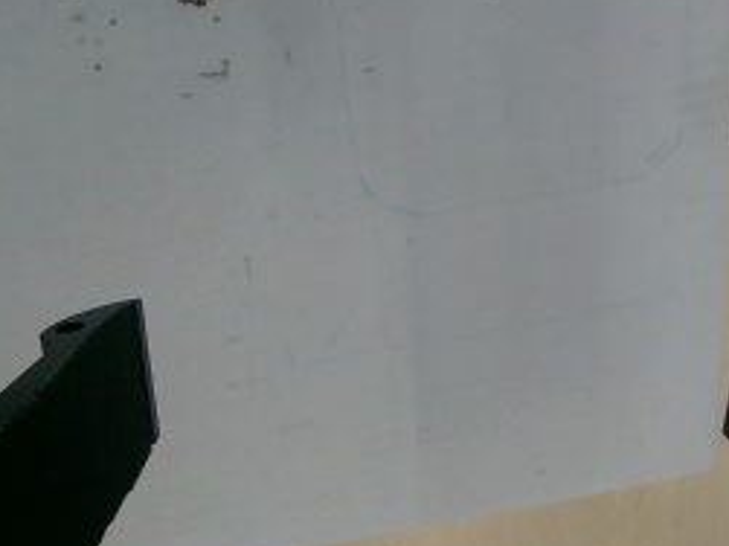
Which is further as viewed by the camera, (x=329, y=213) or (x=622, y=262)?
(x=622, y=262)

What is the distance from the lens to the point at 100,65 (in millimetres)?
295

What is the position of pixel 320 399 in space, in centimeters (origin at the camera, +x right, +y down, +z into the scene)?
(-2.5, 7.1, 35.6)

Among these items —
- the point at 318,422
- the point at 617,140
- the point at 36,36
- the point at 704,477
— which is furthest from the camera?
the point at 704,477

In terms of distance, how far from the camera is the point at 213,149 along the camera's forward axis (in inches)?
12.24

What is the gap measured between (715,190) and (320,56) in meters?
0.230

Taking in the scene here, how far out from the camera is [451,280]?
34.5 cm

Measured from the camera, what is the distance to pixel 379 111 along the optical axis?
0.315 m

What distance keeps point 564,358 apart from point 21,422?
33.8 centimetres

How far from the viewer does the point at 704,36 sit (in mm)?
326

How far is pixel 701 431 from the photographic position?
39.7 cm

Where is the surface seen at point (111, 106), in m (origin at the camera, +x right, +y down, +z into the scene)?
(-0.119, -0.079, 0.300)

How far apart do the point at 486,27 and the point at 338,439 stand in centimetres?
23.6

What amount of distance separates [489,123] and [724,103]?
5.18 inches

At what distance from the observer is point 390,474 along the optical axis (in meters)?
0.375

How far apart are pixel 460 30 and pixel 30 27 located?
19.9cm

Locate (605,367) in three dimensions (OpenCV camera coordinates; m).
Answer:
(0.143, 0.056, 0.373)

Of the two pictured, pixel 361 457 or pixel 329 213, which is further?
pixel 361 457

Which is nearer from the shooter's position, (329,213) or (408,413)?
(329,213)

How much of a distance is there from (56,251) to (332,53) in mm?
167

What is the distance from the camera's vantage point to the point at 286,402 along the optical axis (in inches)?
13.91

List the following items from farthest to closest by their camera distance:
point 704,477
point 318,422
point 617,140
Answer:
point 704,477
point 318,422
point 617,140

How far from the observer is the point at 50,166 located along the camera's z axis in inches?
11.96
